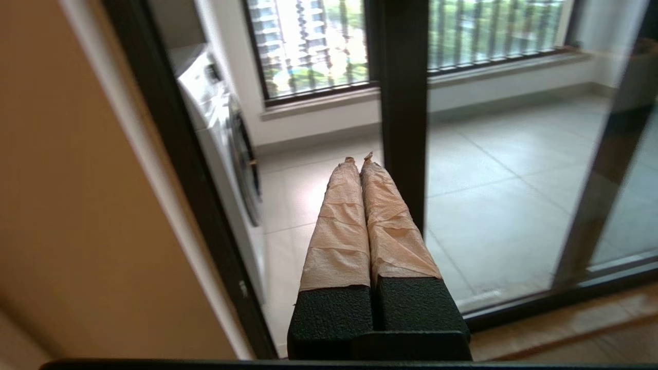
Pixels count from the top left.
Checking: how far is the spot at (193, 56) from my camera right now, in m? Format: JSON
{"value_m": 1.052}
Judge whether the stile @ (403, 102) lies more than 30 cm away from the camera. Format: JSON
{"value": true}
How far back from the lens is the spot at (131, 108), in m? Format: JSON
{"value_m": 0.488}
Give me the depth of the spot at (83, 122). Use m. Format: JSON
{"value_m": 0.434}
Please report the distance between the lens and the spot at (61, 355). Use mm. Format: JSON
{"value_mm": 647}
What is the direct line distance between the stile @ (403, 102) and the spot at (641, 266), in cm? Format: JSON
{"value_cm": 106.8}
